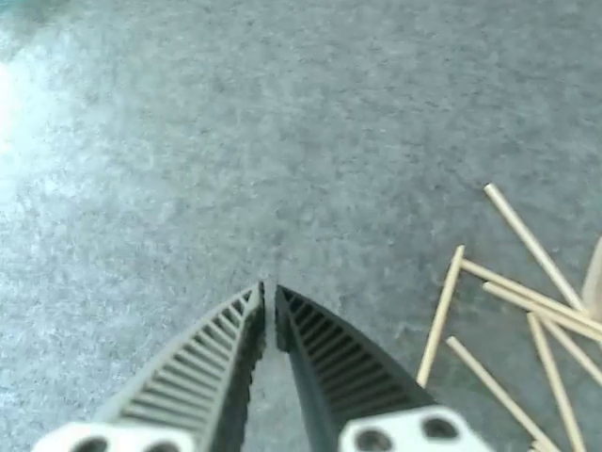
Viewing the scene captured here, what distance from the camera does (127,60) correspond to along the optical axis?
324 millimetres

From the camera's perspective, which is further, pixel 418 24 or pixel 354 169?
pixel 418 24

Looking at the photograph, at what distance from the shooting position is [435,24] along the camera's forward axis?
0.341 metres

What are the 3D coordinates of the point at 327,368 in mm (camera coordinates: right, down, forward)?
(6, 32, 95)

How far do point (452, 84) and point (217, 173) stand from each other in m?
0.192

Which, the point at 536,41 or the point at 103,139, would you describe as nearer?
the point at 103,139

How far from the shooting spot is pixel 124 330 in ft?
0.890

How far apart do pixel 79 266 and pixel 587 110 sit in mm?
386

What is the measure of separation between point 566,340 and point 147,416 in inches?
11.14

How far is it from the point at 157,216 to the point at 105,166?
2.10 inches

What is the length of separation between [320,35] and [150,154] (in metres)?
0.161

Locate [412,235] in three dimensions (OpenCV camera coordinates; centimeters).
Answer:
(7.8, 0.6, 29.4)

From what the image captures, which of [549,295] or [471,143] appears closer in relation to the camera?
[549,295]

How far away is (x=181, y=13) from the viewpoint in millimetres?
337

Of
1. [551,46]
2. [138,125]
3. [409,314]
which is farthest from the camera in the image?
[551,46]

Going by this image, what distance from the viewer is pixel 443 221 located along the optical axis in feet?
0.977

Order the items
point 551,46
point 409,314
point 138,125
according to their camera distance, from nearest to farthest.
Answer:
point 409,314
point 138,125
point 551,46

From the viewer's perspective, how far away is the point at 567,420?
0.262m

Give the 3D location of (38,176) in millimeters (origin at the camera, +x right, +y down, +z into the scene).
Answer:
(-182, -35, 297)

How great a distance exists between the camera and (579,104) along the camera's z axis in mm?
327

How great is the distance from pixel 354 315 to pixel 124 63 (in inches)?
9.92

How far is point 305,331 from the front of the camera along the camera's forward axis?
0.365ft

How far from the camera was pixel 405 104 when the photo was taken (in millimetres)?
321
